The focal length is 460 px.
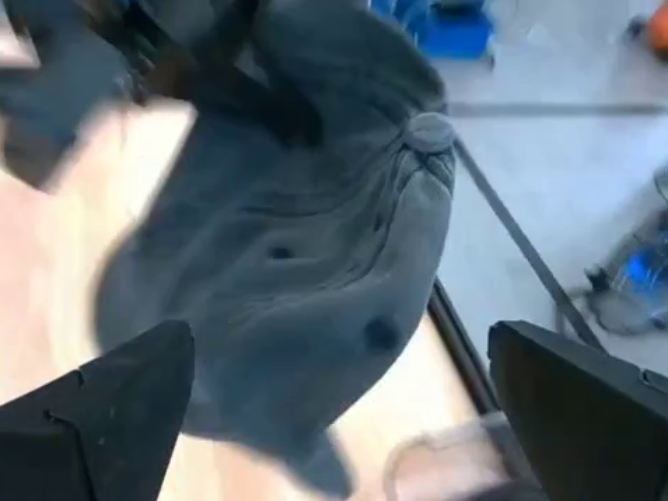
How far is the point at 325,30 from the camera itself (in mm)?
176

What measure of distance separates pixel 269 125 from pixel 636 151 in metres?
3.001

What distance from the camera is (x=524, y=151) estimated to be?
236.0 centimetres

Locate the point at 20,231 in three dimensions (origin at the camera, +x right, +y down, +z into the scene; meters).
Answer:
(-0.334, -0.020, 0.453)

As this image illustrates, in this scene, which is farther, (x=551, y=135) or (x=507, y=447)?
(x=551, y=135)

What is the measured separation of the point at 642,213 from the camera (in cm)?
226.4

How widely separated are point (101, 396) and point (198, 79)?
0.142 meters

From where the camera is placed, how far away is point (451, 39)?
2.682 m

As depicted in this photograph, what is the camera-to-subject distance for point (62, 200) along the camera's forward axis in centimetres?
49.1

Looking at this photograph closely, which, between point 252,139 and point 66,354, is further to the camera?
point 66,354

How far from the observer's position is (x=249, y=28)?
17.1 cm

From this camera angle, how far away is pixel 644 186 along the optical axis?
95.25 inches

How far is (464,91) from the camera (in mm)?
2615

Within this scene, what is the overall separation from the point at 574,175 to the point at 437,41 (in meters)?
1.077

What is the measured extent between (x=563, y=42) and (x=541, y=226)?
208.1 centimetres

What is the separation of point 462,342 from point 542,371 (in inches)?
16.36

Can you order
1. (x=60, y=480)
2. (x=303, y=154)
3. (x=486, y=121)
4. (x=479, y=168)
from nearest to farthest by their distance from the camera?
(x=60, y=480)
(x=303, y=154)
(x=479, y=168)
(x=486, y=121)

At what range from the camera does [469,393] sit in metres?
0.463

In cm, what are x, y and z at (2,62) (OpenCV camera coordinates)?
(-47.1, -26.8, 60.0)

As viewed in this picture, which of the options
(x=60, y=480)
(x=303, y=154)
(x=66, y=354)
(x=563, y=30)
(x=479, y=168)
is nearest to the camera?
(x=60, y=480)

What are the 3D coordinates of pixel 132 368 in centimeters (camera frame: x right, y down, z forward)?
(-3.3, 2.0, 7.2)

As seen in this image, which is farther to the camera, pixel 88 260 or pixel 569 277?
pixel 569 277
